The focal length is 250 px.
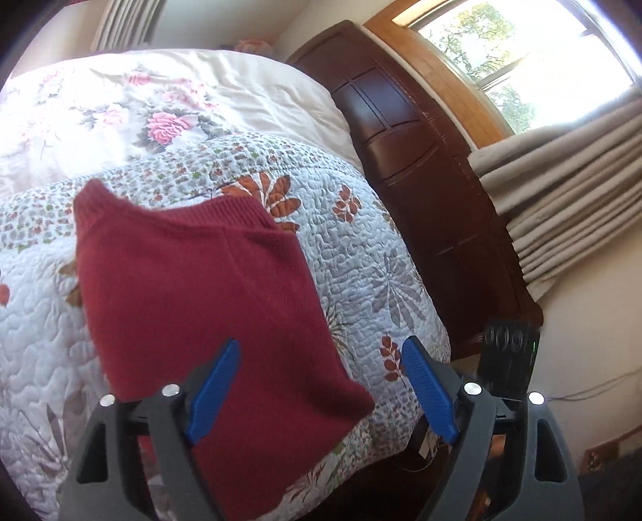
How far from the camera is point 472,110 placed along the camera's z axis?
73.3 centimetres

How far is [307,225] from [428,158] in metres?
0.73

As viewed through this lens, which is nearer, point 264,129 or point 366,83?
point 264,129

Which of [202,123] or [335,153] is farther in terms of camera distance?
[335,153]

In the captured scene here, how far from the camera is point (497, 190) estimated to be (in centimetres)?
69.1

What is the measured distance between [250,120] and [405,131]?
0.63 m

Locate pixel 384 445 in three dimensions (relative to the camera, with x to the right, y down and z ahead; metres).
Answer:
(0.139, 0.380, 0.435)

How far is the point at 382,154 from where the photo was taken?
37.08 inches

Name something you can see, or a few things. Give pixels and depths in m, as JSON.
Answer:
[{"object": "quilt", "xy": [360, 257], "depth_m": 0.479}]

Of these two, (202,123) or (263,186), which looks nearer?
(263,186)

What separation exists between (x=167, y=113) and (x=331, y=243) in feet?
1.97

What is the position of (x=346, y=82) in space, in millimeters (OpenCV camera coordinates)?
(123, -931, 937)

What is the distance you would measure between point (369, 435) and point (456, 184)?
2.948 ft

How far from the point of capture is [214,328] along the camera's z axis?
203mm

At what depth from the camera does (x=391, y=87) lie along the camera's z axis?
0.85 metres

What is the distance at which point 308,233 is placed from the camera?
42.7cm

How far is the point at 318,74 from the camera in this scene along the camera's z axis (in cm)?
98.7

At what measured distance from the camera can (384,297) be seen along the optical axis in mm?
488
